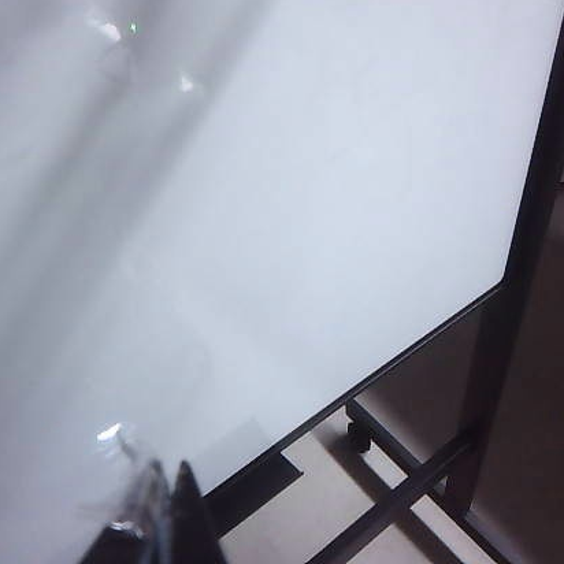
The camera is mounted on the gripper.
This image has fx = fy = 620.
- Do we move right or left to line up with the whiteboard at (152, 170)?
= left
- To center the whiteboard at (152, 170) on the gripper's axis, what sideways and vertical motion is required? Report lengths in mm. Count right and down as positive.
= [-32, 49]
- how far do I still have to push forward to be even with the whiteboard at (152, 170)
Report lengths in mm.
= 239
